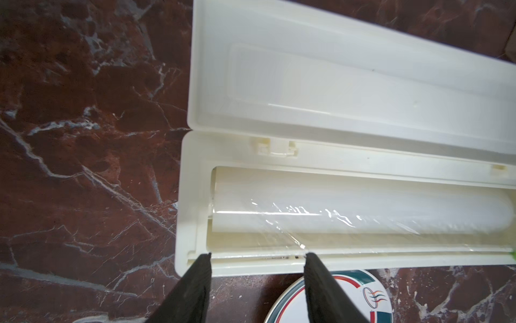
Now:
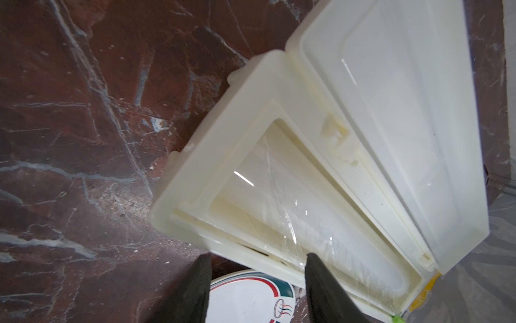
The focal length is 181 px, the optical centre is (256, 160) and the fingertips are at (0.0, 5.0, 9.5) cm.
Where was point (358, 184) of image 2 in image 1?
[323, 159]
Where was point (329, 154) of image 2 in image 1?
[272, 159]
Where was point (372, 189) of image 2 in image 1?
[342, 154]
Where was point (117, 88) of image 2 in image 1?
[146, 200]
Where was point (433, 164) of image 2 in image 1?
[401, 88]
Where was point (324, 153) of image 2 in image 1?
[267, 161]
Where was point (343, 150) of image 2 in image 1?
[277, 151]
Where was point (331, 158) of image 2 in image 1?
[276, 162]
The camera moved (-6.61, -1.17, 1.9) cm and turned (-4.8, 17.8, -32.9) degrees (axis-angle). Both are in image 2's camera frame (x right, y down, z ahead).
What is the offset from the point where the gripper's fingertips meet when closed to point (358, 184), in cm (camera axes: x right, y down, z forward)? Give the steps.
Same point in image 1: (323, 159)
Lens distortion: small
With the camera's turn undone = (323, 159) rotated by (4.8, -17.8, 32.9) degrees = (261, 164)
Shift in x = 261 - 358 = -97 px
Pixels from centre = 261 - 256 = 5 px
Depth = (focal length * move right - pixels from centre * move ahead) / shift = (181 * (-6.61) - 5 * 1.9) / (-97) = (-1196.41 - 9.5) / (-97) = -1205.91 / (-97) = 12.4 cm
Right of the camera: about 7.0 cm
Down from the camera: about 1.5 cm
From the fingertips = (right, down, depth) - fingertips = (7.0, 1.5, 12.4) - (0.0, 5.0, 9.5) = (7.0, -3.5, 2.9) cm
Between the fingers? no
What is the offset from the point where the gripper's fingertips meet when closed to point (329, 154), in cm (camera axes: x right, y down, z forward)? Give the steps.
Same point in image 1: (272, 159)
Lens distortion: small
With the camera's turn undone = (272, 159) rotated by (4.8, -17.8, 32.9) degrees = (220, 137)
Shift in x = 220 - 329 = -109 px
Pixels from centre = 220 - 256 = -36 px
Depth = (focal length * move right - pixels from centre * move ahead) / shift = (181 * (-6.61) - (-36) * 1.9) / (-109) = (-1196.41 - (-68.4)) / (-109) = -1128.01 / (-109) = 10.3 cm
Right of the camera = (x - centre x) * depth / focal length = (329 - 256) * 10.3 / 181 = 4.2 cm
Down from the camera = (y - centre y) * depth / focal length = (154 - 160) * 10.3 / 181 = -0.3 cm
From the fingertips = (right, down, depth) - fingertips = (4.2, -0.3, 10.3) - (0.0, 5.0, 9.5) = (4.2, -5.3, 0.8) cm
Between the fingers? no
